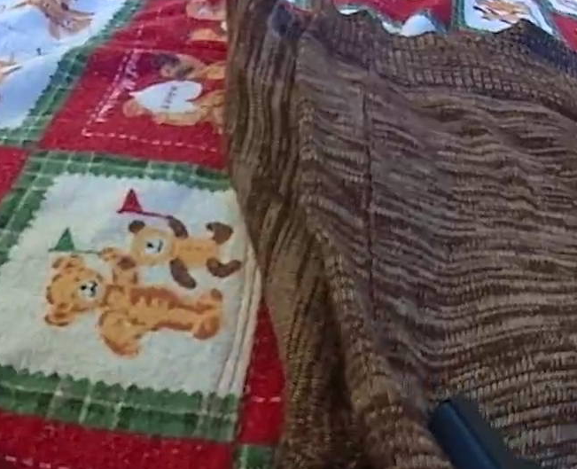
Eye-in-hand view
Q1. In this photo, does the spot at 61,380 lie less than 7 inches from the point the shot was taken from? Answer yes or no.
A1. Yes.

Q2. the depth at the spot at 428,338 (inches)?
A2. Around 4.9 inches.

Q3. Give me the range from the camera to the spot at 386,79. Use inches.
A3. Around 8.2 inches.

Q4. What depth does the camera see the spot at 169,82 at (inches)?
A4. Around 8.4 inches.

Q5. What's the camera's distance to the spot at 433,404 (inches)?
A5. Around 4.4 inches.

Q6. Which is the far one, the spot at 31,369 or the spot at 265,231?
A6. The spot at 265,231.

